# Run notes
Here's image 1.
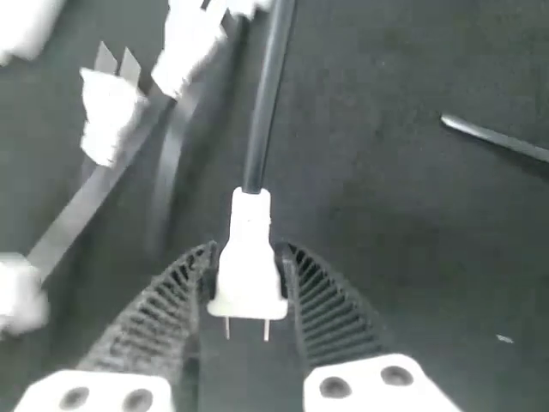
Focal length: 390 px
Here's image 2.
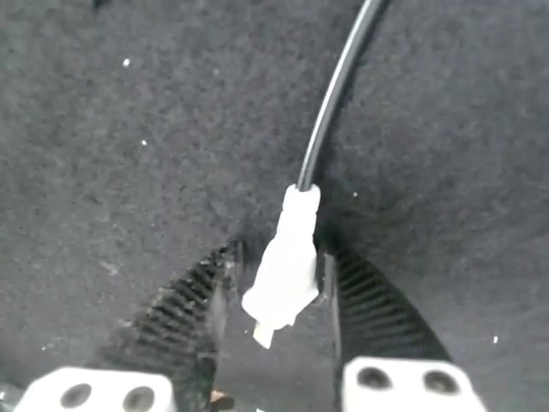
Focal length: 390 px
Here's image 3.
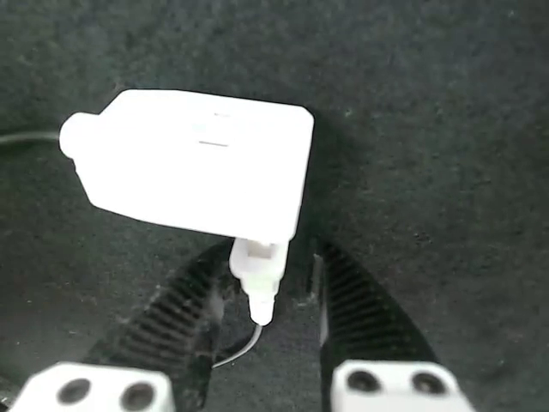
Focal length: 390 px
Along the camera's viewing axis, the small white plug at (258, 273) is 10.9 cm out.
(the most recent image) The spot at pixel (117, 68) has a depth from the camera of 9.4 cm.
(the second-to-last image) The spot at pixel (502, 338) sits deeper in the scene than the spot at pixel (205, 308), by 3.0 cm.
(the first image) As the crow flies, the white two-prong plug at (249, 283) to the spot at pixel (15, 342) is 13.5 cm.
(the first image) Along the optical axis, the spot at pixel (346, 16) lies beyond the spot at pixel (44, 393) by 10.1 cm.
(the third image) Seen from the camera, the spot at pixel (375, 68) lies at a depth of 8.6 cm.
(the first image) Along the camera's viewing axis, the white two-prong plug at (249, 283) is 11.6 cm out.
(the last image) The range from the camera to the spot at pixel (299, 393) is 18.6 cm.
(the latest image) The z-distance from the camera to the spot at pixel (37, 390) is 7.2 cm.
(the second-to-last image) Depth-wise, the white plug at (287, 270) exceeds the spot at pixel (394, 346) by 2.2 cm.
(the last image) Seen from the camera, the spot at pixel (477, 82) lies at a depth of 8.4 cm.
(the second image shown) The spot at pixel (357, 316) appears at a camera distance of 9.3 cm.
